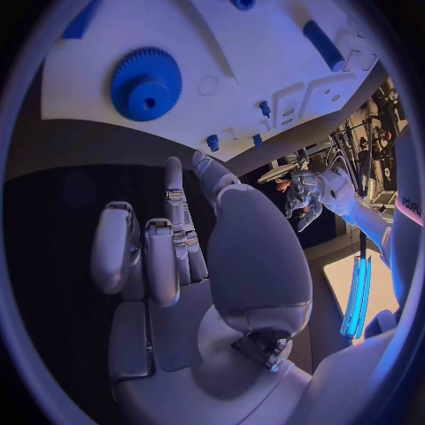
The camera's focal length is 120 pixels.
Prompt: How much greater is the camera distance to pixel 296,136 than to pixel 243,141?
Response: 61 millimetres

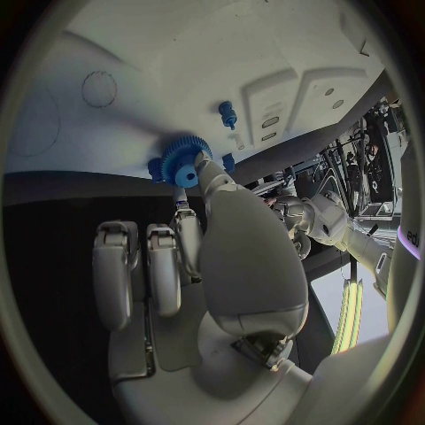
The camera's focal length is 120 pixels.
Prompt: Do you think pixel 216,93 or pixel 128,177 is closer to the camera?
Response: pixel 216,93

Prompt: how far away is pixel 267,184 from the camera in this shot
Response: 1417 millimetres

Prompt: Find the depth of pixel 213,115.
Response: 104 millimetres

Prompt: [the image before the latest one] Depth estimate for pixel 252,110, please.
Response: 160 millimetres

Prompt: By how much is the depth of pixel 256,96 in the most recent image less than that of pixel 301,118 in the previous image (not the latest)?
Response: 116 millimetres

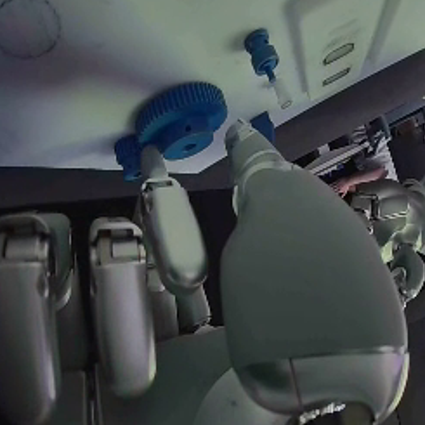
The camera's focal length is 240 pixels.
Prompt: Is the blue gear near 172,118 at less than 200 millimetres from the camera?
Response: yes

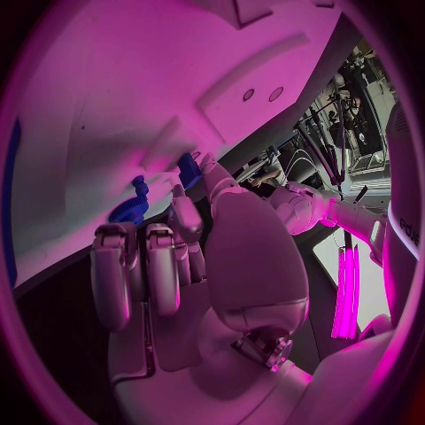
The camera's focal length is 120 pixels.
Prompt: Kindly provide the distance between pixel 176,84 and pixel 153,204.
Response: 193 millimetres

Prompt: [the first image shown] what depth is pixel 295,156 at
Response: 1309 millimetres

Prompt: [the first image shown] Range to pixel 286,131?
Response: 267 millimetres

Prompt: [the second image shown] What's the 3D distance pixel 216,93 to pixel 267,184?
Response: 1547 millimetres

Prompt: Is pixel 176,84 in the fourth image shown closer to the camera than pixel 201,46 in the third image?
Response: yes

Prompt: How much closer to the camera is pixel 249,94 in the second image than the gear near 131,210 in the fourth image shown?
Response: 54 millimetres

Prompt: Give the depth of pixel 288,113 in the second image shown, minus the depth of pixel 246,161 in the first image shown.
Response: -345 millimetres

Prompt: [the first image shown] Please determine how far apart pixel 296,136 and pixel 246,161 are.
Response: 208 millimetres

